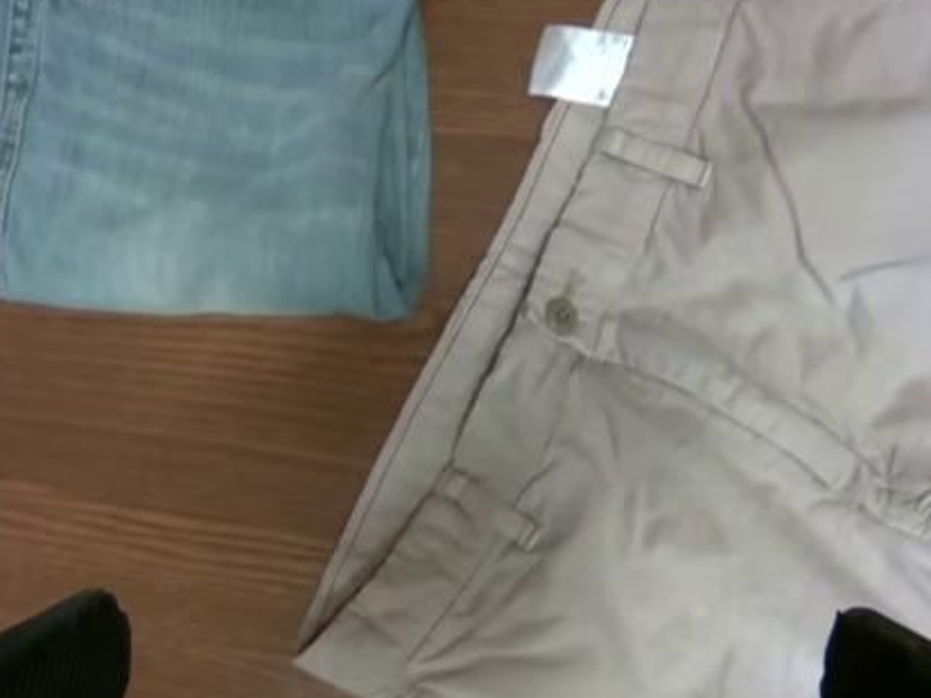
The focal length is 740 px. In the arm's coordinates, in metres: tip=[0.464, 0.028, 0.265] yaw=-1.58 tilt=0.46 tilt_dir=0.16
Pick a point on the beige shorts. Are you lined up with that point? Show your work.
Beige shorts: at (807, 394)
Going straight down, the gripper lands at: (525, 440)
Offset right in the image ~ 0.135 m
Offset up in the image ~ 0.024 m
Image right, in the arm's axes = (cos(yaw), sin(yaw)) = (cos(-1.58), sin(-1.58)) = (-0.009, -1.000)
Image up, in the arm's axes = (-sin(yaw), cos(yaw)) = (1.000, -0.009)
Move = offset right * image right + offset up * image up = 0.135 * (-0.009, -1.000) + 0.024 * (1.000, -0.009) = (0.023, -0.135) m
Target = tip + move = (0.464, 0.028) + (0.023, -0.135) = (0.487, -0.107) m
Distance to move = sqrt(0.023**2 + (-0.135)**2) = 0.137 m
Lined up (within 0.02 m)? 0.137 >= 0.02, so no
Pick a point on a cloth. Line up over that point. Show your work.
Cloth: at (199, 93)
Going straight down, the gripper lands at: (525, 440)
Offset right in the image ~ -0.158 m
Offset up in the image ~ 0.167 m
Image right, in the arm's axes = (cos(yaw), sin(yaw)) = (cos(-1.58), sin(-1.58)) = (-0.009, -1.000)
Image up, in the arm's axes = (-sin(yaw), cos(yaw)) = (1.000, -0.009)
Move = offset right * image right + offset up * image up = -0.158 * (-0.009, -1.000) + 0.167 * (1.000, -0.009) = (0.168, 0.156) m
Target = tip + move = (0.464, 0.028) + (0.168, 0.156) = (0.632, 0.184) m
Distance to move = sqrt(0.168**2 + 0.156**2) = 0.229 m
Lined up before the move (within 0.02 m)? 0.229 >= 0.02, so no
